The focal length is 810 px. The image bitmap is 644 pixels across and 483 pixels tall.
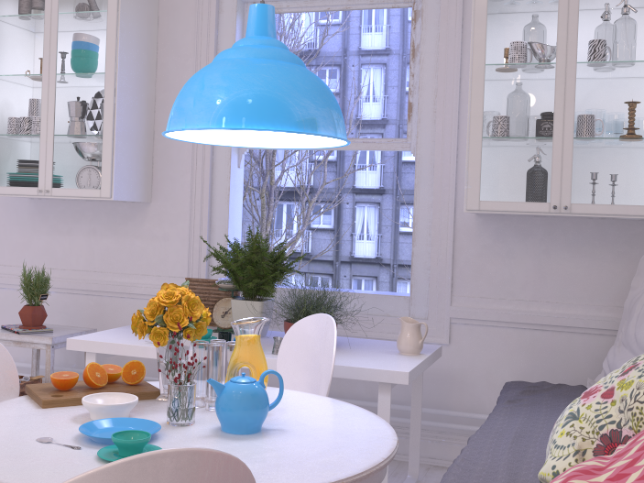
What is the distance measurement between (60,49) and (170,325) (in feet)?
8.24

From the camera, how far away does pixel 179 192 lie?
14.7 feet

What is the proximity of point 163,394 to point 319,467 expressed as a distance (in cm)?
74

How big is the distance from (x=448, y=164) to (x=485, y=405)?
3.92ft

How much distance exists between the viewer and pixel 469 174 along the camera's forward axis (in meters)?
3.60

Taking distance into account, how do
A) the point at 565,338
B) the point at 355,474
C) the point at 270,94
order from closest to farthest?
the point at 355,474 < the point at 270,94 < the point at 565,338

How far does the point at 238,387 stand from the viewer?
2059 mm

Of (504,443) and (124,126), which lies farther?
(124,126)

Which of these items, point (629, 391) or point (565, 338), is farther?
point (565, 338)

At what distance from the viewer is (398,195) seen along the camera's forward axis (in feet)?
24.7

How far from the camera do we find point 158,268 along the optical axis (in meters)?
4.53

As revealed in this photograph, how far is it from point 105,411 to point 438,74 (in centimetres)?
257

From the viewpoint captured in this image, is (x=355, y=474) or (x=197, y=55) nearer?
(x=355, y=474)

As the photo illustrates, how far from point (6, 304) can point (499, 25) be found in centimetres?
325

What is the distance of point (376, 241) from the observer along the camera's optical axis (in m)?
7.58

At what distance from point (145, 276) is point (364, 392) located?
1391 mm

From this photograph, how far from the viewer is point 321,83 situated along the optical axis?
7.70ft

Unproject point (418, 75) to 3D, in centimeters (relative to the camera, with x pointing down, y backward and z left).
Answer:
(-86, -420, -50)

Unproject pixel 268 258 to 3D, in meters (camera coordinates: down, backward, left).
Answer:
(0.08, -3.70, 0.24)

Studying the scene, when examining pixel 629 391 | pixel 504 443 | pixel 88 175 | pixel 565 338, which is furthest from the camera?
pixel 88 175

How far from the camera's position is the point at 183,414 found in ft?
6.92

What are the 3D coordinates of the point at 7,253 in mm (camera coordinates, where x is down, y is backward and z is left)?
(71, -4844, 1877)

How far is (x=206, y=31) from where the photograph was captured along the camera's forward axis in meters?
4.42
